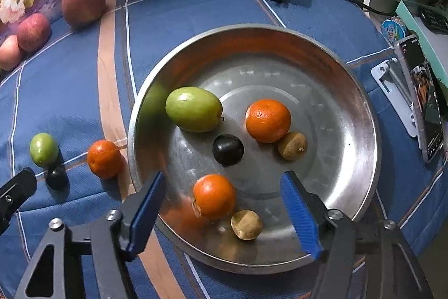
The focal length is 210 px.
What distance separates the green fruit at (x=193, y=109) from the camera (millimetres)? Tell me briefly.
The green fruit at (x=193, y=109) is at a depth of 165 millimetres.
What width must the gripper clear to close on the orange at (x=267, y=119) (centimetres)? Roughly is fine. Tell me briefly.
For the orange at (x=267, y=119), the width is 4 centimetres.
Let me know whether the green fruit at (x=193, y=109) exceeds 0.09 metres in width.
no
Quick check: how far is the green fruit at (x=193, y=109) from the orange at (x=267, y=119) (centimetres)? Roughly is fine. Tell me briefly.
The distance from the green fruit at (x=193, y=109) to the orange at (x=267, y=119) is 6 centimetres.
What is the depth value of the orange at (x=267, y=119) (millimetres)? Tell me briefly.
Looking through the camera, the orange at (x=267, y=119) is about 163 millimetres away.
